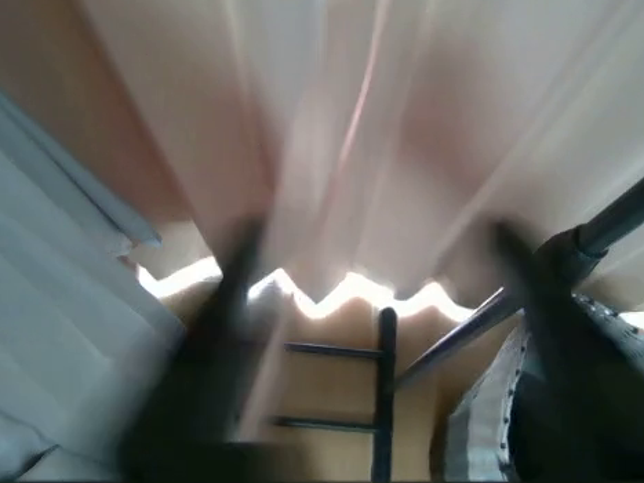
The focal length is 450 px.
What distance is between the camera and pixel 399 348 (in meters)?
1.02

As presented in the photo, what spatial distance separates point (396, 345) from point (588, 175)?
55.8 cm

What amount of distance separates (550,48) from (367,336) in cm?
73.4

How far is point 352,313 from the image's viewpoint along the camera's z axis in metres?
1.04

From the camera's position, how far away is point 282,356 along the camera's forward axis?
99.8 centimetres

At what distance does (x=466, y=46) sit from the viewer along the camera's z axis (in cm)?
42.1

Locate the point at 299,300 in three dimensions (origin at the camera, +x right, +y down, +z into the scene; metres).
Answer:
(-0.049, 0.137, 1.041)

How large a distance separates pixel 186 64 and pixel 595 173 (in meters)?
0.56

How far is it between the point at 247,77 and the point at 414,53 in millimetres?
176

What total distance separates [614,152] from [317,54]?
0.44 m

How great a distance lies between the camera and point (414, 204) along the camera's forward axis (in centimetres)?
72.5

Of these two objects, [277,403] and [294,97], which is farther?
[277,403]

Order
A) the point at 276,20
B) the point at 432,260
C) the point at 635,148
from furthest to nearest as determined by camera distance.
the point at 432,260
the point at 635,148
the point at 276,20

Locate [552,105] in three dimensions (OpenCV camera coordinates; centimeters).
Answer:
(26.7, -15.7, 50.1)

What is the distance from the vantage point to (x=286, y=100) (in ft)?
1.67

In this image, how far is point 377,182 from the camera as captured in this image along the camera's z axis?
660mm

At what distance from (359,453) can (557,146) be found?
2.371ft

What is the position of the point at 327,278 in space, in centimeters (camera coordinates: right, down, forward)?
(1.4, 8.5, 102.7)

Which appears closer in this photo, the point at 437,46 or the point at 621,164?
the point at 437,46

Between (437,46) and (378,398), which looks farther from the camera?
(378,398)

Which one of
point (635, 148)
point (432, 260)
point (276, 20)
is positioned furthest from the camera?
point (432, 260)

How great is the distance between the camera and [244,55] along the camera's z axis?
0.45 metres

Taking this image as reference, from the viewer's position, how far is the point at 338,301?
104.6 centimetres
